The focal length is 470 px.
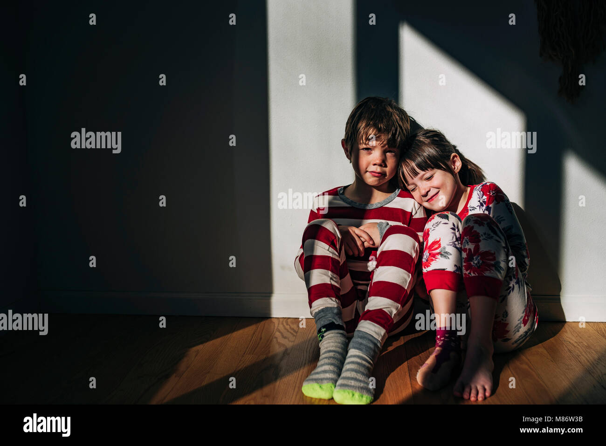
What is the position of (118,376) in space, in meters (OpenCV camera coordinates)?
(-0.52, 0.44, 1.32)

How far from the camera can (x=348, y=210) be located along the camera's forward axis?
1.57m

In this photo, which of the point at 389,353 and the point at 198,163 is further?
the point at 198,163

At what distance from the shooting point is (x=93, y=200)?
5.90 ft

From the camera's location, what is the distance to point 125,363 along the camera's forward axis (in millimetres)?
1405

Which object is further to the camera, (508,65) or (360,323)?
(508,65)

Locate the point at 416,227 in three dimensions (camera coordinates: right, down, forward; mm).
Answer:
(376, 14, 1547)

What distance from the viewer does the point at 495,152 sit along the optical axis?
1.65m

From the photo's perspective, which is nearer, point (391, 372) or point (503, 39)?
point (391, 372)

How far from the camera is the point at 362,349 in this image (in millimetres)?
1241

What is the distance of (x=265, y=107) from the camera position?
169 cm

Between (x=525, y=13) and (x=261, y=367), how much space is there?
1458 mm

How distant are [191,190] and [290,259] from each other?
0.46 metres

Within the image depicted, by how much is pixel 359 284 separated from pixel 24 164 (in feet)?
4.41

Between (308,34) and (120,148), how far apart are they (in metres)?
0.82

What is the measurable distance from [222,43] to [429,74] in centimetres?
75

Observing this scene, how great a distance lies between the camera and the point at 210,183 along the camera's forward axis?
175 centimetres

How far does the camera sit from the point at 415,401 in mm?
1175

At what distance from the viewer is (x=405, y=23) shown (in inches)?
63.8

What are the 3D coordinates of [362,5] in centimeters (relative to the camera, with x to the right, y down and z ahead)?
(21, -76, 162)

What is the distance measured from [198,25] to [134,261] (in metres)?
0.91
